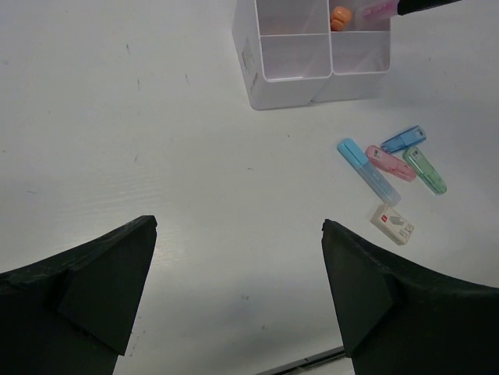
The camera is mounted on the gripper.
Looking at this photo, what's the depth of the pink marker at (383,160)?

~44.4 cm

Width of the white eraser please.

~3.3 cm

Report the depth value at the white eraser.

~41.6 cm

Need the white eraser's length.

~5.6 cm

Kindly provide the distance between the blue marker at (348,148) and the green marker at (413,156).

~11.1 cm

